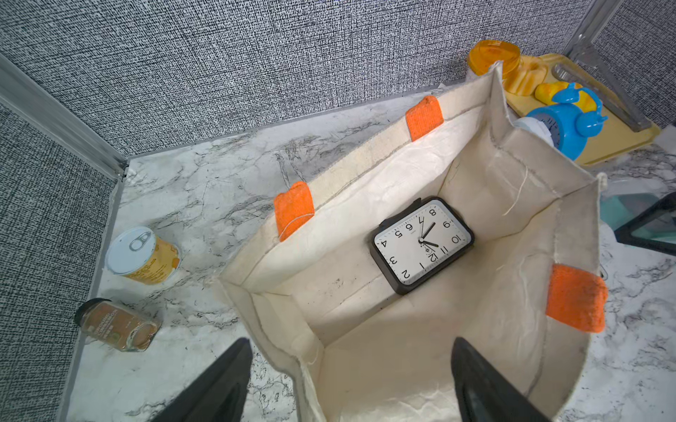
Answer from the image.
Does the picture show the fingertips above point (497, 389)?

Yes.

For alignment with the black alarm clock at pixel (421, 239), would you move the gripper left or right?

That's right.

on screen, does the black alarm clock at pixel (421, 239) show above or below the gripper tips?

The black alarm clock at pixel (421, 239) appears above the gripper tips in the picture.

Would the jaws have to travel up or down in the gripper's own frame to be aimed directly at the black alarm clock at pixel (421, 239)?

The gripper should go down.

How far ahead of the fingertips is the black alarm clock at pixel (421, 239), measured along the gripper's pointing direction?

About 259 mm, forward only.

